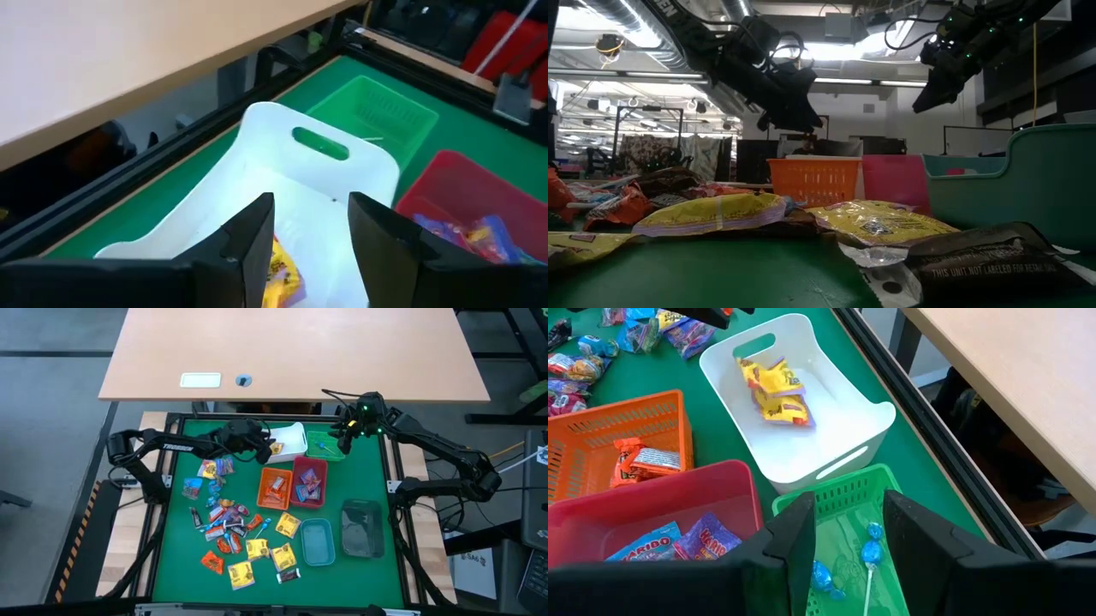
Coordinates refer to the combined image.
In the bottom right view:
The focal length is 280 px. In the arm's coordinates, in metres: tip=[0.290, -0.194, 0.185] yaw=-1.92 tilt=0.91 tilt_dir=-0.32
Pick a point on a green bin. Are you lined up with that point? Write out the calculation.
Green bin: at (839, 500)
Going straight down, the gripper lands at: (837, 581)
Gap right in the image ≈ 0.002 m
Gap up in the image ≈ 0.072 m
Image right, in the arm's axes = (cos(yaw), sin(yaw)) = (cos(-1.92), sin(-1.92)) = (-0.342, -0.940)
Image up, in the arm's axes = (-sin(yaw), cos(yaw)) = (0.940, -0.342)
Move = gap right × image right + gap up × image up = 0.002 × (-0.342, -0.940) + 0.072 × (0.940, -0.342) = (0.067, -0.027) m
Target = tip + move = (0.290, -0.194) + (0.067, -0.027) = (0.357, -0.221) m
Distance to move = √(0.067² + (-0.027)²) = 0.072 m
Lined up (within 0.02 m)? 0.072 ≥ 0.02, so no
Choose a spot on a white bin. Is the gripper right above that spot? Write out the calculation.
White bin: at (830, 420)
Going straight down, the gripper lands at: (837, 581)
Gap right in the image ≈ -0.005 m
Gap up in the image ≈ 0.182 m
Image right, in the arm's axes = (cos(yaw), sin(yaw)) = (cos(-1.92), sin(-1.92)) = (-0.342, -0.940)
Image up, in the arm's axes = (-sin(yaw), cos(yaw)) = (0.940, -0.342)
Move = gap right × image right + gap up × image up = -0.005 × (-0.342, -0.940) + 0.182 × (0.940, -0.342) = (0.173, -0.058) m
Target = tip + move = (0.290, -0.194) + (0.173, -0.058) = (0.463, -0.252) m
Distance to move = √(0.173² + (-0.058)²) = 0.182 m
Lined up (within 0.02 m)? 0.182 ≥ 0.02, so no
